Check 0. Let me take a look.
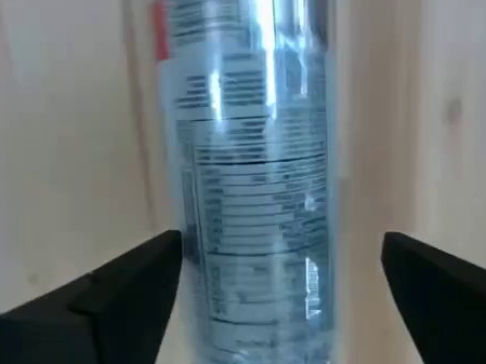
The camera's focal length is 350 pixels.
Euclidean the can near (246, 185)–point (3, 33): 0.104 m
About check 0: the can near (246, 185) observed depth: 0.089 m
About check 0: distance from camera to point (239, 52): 0.083 m
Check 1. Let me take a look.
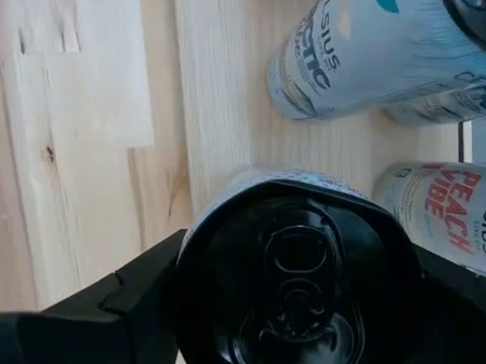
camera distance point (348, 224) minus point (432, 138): -0.166 m
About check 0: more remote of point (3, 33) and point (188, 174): Point (3, 33)
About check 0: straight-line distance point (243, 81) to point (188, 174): 0.028 m
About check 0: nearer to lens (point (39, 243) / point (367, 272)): Point (39, 243)
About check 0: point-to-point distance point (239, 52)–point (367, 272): 0.138 m
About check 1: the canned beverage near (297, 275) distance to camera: 0.078 m
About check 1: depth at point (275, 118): 0.224 m
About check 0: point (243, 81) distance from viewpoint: 0.084 m
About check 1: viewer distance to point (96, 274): 0.208 m
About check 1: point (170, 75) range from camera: 0.213 m
